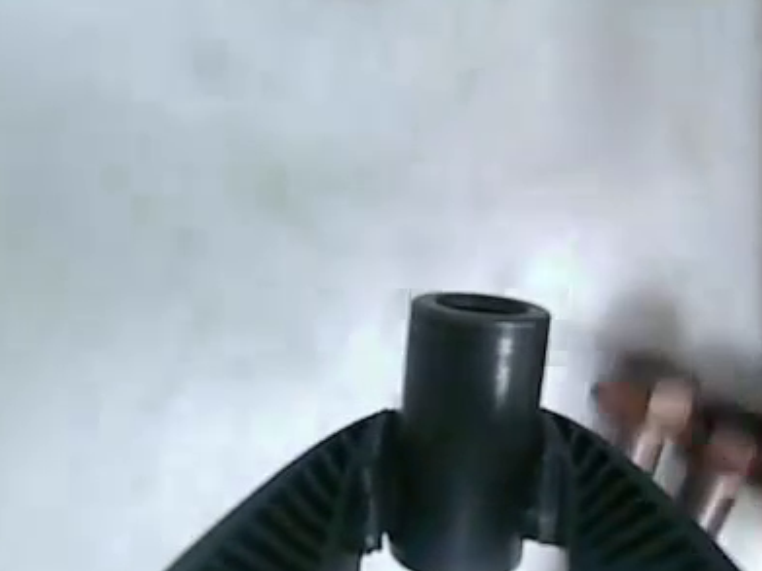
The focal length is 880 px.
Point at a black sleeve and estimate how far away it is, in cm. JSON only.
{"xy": [476, 363], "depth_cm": 11.3}
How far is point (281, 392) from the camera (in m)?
0.155
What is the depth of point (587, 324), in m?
0.157
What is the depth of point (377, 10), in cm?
13.9
